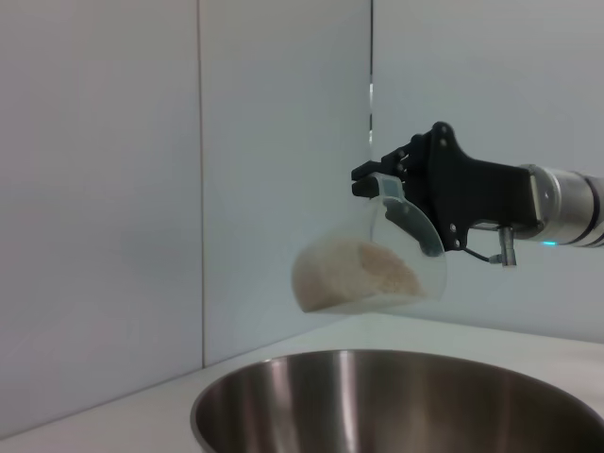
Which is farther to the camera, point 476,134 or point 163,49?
point 476,134

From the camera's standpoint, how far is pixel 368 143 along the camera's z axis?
968mm

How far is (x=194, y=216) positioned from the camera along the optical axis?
2.124 ft

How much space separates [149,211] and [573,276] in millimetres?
585

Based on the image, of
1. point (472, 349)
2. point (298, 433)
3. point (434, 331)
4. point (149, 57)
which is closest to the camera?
point (298, 433)

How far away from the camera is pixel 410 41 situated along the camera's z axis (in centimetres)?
92.8

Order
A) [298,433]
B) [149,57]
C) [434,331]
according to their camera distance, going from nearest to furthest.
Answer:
[298,433] → [149,57] → [434,331]

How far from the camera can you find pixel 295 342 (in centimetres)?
77.9

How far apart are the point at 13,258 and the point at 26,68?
0.520ft

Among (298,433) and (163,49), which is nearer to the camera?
(298,433)

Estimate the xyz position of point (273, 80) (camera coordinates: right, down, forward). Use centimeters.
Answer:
(-2.9, -19.3, 75.0)

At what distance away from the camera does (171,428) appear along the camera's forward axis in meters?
0.503

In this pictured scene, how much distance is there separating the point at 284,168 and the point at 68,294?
1.141 feet

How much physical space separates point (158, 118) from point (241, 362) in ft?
0.986

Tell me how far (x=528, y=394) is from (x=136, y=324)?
1.253ft

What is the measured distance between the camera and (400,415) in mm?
403

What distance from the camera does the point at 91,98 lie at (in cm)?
53.3

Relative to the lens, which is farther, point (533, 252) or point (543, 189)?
point (533, 252)

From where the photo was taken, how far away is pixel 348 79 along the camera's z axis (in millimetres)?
903

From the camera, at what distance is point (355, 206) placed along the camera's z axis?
942mm

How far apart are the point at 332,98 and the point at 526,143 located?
0.288 meters

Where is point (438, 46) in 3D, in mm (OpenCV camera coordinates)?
(222, -284, 901)

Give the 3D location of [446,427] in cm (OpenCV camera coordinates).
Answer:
(10.2, 13.4, 39.0)
